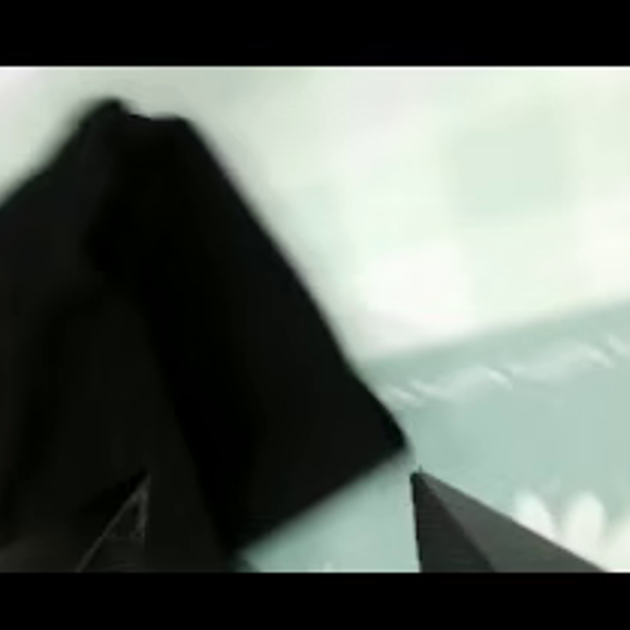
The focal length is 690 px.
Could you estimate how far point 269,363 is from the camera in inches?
12.69

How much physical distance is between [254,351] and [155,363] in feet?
0.158

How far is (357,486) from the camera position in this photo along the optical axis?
1.110 ft

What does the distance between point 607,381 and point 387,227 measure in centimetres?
10.9

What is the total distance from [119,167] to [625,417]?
0.801 feet

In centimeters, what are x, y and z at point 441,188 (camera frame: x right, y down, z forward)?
(5.1, -5.1, 28.6)

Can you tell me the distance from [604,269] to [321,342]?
4.72 inches

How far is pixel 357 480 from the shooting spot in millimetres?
333

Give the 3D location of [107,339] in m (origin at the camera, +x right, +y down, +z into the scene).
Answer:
(-0.099, 0.011, 0.323)

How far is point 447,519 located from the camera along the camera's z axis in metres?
0.165

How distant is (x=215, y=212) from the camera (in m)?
0.318

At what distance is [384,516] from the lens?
337mm

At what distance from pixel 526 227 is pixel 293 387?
0.123 meters

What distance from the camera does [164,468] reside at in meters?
0.331

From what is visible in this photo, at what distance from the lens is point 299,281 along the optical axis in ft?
1.034

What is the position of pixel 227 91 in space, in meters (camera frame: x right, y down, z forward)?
(-0.038, -0.097, 0.307)

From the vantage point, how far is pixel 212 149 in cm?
31.5

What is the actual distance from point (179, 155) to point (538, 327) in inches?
6.86
